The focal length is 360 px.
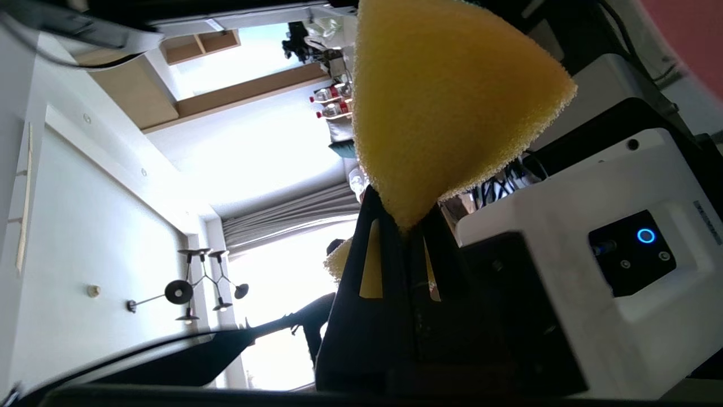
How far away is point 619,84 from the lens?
34.9 centimetres

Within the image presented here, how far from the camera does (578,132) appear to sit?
396 mm

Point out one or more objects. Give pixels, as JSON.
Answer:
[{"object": "sponge", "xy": [446, 107]}]

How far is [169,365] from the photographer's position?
161 mm
